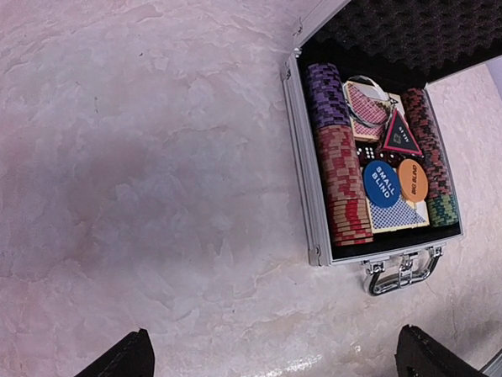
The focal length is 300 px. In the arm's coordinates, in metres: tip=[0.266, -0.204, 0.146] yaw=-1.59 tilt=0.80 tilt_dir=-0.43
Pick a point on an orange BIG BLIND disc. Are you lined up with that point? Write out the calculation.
Orange BIG BLIND disc: at (414, 181)
Where the gripper would land if lowered straight down: (206, 310)
Gap right in the picture ≈ 0.209 m
Gap up in the picture ≈ 0.120 m
Picture right, in the arm's axes = (cos(yaw), sin(yaw)) = (cos(-1.59), sin(-1.59)) = (-0.019, -1.000)
Picture up, in the arm's axes = (-sin(yaw), cos(yaw)) = (1.000, -0.019)
Move = gap right · picture right + gap up · picture up = 0.209 · (-0.019, -1.000) + 0.120 · (1.000, -0.019) = (0.116, -0.211) m
Target = tip + move = (0.266, -0.204) + (0.116, -0.211) = (0.382, -0.415) m
Distance to move = √(0.116² + (-0.211)²) = 0.241 m
Lined up (within 0.02 m)? 0.241 ≥ 0.02, so no
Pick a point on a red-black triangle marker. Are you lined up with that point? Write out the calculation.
Red-black triangle marker: at (400, 140)
Where the gripper would land if lowered straight down: (206, 310)
Gap right in the picture ≈ 0.191 m
Gap up in the picture ≈ 0.162 m
Picture right, in the arm's axes = (cos(yaw), sin(yaw)) = (cos(-1.59), sin(-1.59)) = (-0.019, -1.000)
Picture up, in the arm's axes = (-sin(yaw), cos(yaw)) = (1.000, -0.019)
Move = gap right · picture right + gap up · picture up = 0.191 · (-0.019, -1.000) + 0.162 · (1.000, -0.019) = (0.158, -0.194) m
Target = tip + move = (0.266, -0.204) + (0.158, -0.194) = (0.424, -0.398) m
Distance to move = √(0.158² + (-0.194)²) = 0.250 m
Lined up (within 0.02 m)? 0.250 ≥ 0.02, so no
